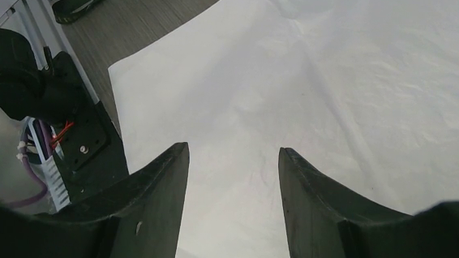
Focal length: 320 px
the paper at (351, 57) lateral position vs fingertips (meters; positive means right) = 0.119
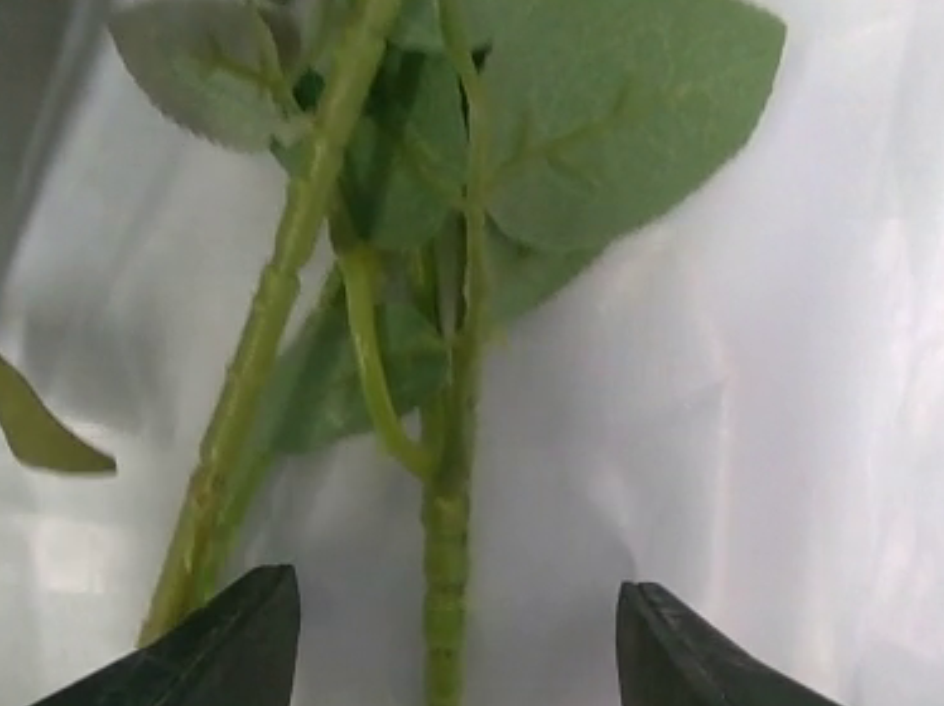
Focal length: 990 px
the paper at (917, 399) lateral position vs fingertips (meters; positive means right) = 0.070
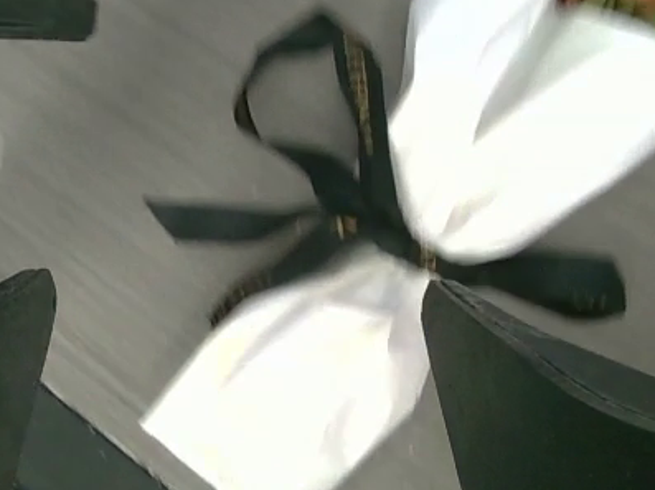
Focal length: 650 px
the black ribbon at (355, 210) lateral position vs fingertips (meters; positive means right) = 0.058
